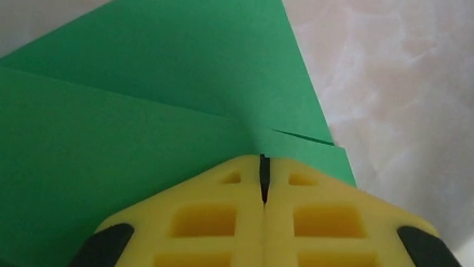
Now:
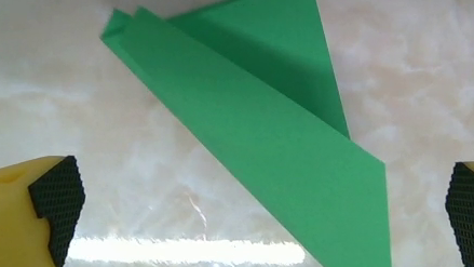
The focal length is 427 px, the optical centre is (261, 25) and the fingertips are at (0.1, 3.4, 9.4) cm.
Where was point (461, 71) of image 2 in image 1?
[460, 41]
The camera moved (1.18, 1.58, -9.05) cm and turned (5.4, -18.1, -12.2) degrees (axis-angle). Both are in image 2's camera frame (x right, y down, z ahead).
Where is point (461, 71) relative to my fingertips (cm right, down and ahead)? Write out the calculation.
In image 1: (460, 41)
Lens distortion: small
With the camera's turn undone = (460, 41) rotated by (-5.4, 18.1, 12.2) degrees = (648, 160)
Shift in x = 648 - 461 = 187 px
Pixels from centre = 648 - 261 = 387 px
Depth = (focal length * move right - pixels from centre * move ahead) / shift = (427 * 1.18 - 387 * (-9.05)) / 187 = (503.86 - (-3502.35)) / 187 = 4006.21 / 187 = 21.4 cm
Right of the camera = (x - centre x) * depth / focal length = (461 - 261) * 21.4 / 427 = 10.0 cm
Down from the camera = (y - centre y) * depth / focal length = (71 - 25) * 21.4 / 427 = 2.3 cm
Offset = (right, down, depth) - fingertips = (10.0, 2.3, 21.4) - (0.1, 3.4, 9.4) = (9.9, -1.1, 12.0) cm
Between the fingers? no
